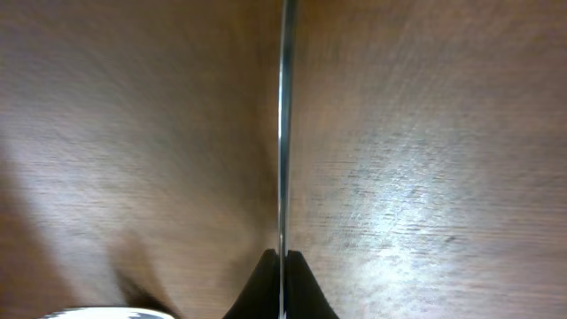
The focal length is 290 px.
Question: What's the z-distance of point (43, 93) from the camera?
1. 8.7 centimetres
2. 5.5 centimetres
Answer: 1

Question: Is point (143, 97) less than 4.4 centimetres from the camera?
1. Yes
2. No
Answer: 2

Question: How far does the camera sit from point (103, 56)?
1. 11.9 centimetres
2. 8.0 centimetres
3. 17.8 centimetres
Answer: 2

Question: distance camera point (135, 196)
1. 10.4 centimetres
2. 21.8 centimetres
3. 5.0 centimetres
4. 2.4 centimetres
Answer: 1

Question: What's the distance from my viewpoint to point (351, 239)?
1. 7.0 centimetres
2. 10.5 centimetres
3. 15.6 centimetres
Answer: 2

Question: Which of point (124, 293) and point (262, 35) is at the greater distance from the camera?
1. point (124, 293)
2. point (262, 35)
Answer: 1

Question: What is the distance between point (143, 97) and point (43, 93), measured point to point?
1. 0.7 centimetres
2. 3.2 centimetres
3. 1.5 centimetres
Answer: 2

